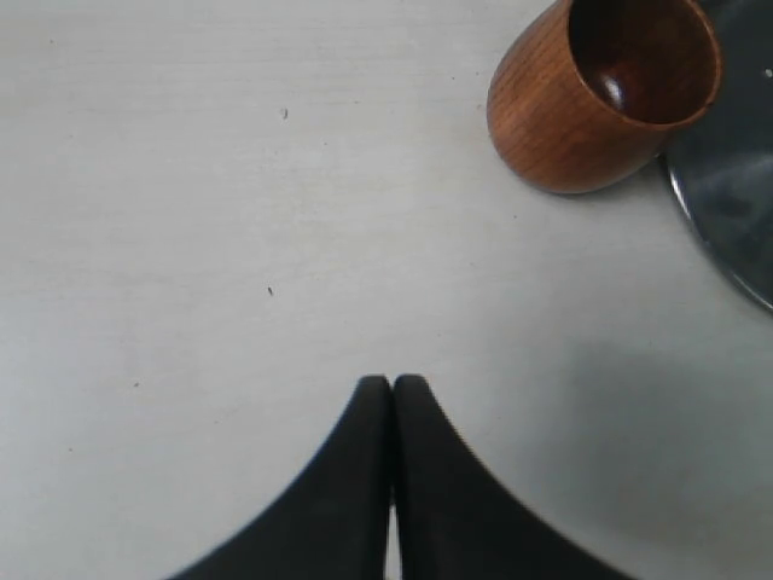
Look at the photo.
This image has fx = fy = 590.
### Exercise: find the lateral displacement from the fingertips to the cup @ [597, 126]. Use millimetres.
right: 74 millimetres

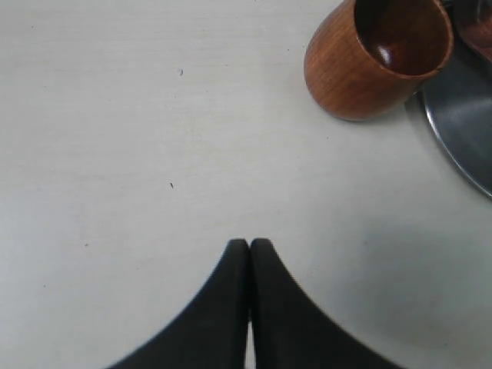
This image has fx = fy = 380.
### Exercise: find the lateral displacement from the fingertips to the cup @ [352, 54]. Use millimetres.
right: 59 millimetres

